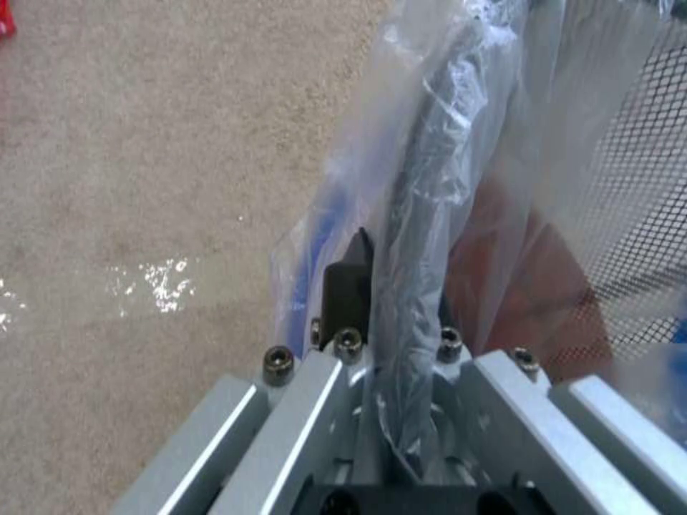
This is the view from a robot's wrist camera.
[request] Q: distance between point [117, 344] and point [618, 199]?
A) 22 centimeters
B) 12 centimeters
C) 41 centimeters
[reply] C) 41 centimeters
[request] Which is nearest the camera out of point [117, 344] and point [507, 374]?
A) point [507, 374]
B) point [117, 344]
[reply] A) point [507, 374]
[request] Could you check which is nearer to the camera, point [479, 402] or point [523, 282]?
A) point [523, 282]
B) point [479, 402]
[reply] B) point [479, 402]
[request] In three-dimensional space, how far apart are point [523, 282] and point [117, 114]?
A) 20 centimeters
B) 5 centimeters
C) 42 centimeters
D) 10 centimeters
[reply] C) 42 centimeters
